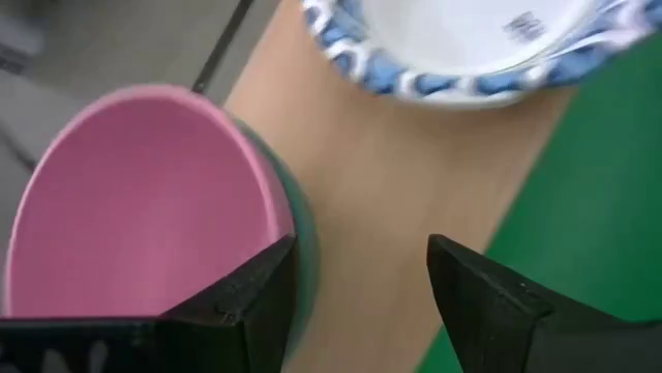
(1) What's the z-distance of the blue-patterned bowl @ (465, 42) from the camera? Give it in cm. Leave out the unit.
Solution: 19
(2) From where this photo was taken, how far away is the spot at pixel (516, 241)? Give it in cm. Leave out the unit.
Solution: 28
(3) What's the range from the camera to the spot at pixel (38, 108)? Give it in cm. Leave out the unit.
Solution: 188
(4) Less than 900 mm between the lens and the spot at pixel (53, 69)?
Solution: no
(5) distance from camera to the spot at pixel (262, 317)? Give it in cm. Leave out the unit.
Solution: 7
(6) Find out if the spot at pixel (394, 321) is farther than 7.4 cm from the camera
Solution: yes
